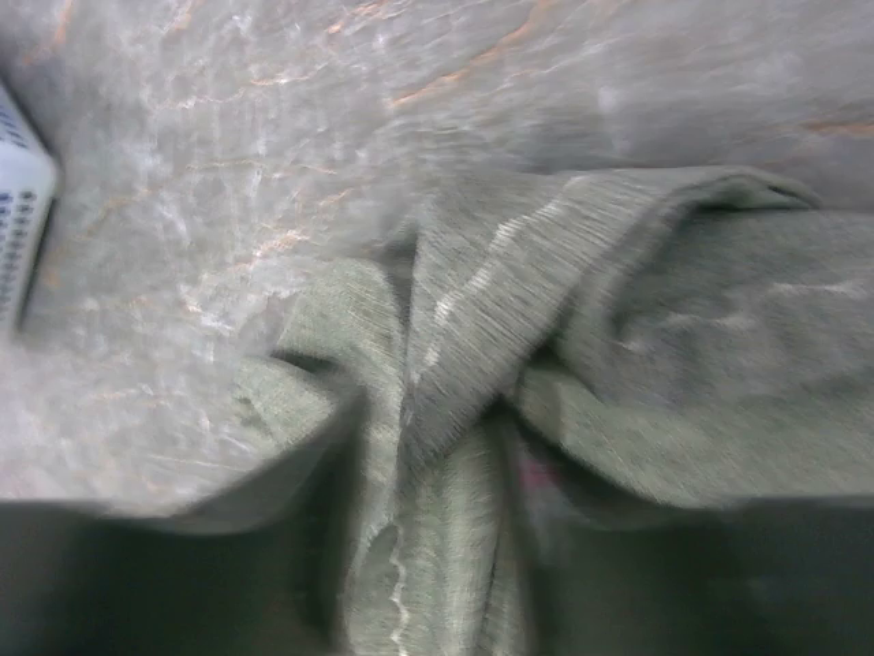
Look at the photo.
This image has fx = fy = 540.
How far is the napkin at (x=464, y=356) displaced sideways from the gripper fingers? right 1.0 centimeters
